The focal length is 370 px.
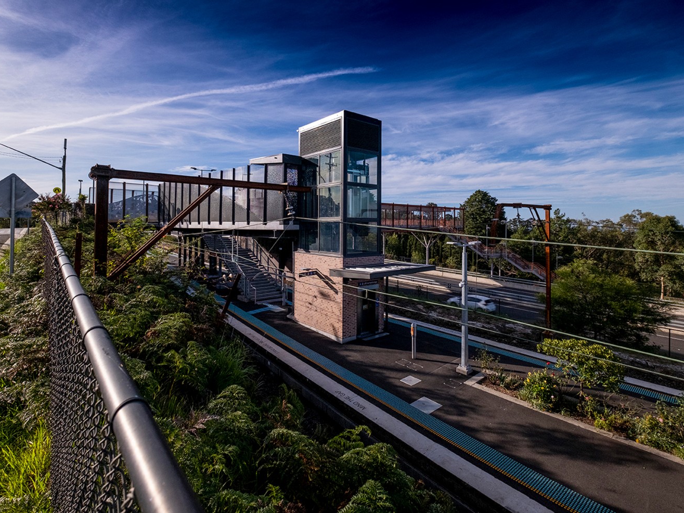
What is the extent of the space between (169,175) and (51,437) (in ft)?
34.7

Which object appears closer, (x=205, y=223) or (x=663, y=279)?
(x=205, y=223)

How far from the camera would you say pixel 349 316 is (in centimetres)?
1655

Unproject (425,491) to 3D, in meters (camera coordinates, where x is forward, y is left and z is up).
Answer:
(6.34, -1.46, -4.07)

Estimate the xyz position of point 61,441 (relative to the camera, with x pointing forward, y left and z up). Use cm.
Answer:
(244, 182, -120)

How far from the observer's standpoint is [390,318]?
2066 cm

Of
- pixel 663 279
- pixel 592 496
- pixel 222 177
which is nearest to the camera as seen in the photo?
pixel 592 496

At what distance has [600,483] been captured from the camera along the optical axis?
25.0ft

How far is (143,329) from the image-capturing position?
19.4ft

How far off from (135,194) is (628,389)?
28761 mm

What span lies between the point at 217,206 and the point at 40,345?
18.2 m

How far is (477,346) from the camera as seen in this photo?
15.8 m

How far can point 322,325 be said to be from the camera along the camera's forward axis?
56.9ft

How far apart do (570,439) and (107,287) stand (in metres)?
11.6

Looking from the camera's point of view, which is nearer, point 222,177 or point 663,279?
point 222,177

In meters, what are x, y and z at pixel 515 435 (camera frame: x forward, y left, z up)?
(9.38, -4.50, -4.63)

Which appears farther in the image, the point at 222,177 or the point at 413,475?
the point at 222,177

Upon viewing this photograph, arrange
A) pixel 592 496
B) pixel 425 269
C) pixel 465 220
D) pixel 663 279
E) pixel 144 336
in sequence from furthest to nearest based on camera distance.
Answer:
pixel 465 220, pixel 663 279, pixel 425 269, pixel 592 496, pixel 144 336

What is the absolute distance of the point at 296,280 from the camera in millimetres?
18536

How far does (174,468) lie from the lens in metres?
0.69

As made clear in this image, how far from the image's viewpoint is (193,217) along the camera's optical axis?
2440 centimetres

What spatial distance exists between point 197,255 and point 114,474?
2552cm

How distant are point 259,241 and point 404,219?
32.6ft
